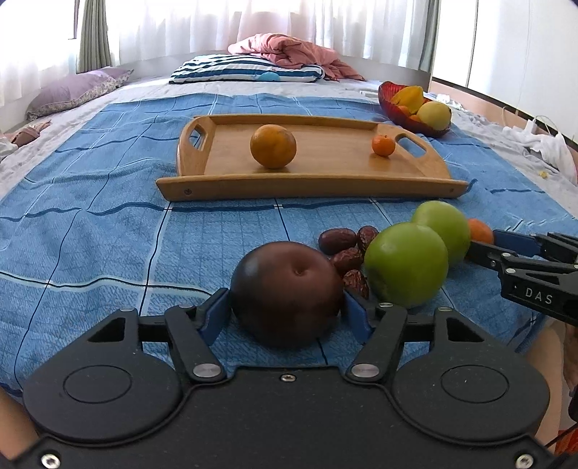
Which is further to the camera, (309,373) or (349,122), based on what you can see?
(349,122)

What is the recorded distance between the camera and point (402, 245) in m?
0.155

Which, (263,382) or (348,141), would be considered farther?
(348,141)

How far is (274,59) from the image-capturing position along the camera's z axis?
3.487 ft

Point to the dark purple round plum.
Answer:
(287, 292)

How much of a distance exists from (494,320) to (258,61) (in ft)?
4.151

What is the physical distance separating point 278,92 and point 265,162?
2.176ft

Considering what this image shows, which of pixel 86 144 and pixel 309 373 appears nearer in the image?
pixel 309 373

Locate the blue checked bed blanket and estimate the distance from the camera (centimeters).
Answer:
[108, 231], 20.5 centimeters

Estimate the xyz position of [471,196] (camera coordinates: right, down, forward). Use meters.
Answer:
(0.263, -0.045, 0.320)

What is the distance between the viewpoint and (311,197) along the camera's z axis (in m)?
0.284

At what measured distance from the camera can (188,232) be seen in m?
0.220

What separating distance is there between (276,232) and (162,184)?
0.125 metres

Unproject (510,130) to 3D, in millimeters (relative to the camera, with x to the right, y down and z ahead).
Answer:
(888, -390, 747)

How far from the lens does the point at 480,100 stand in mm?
1101

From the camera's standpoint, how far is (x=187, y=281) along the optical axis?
0.563 ft

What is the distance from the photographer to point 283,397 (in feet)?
0.170

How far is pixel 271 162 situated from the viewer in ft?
0.977

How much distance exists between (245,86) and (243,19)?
33.49 inches
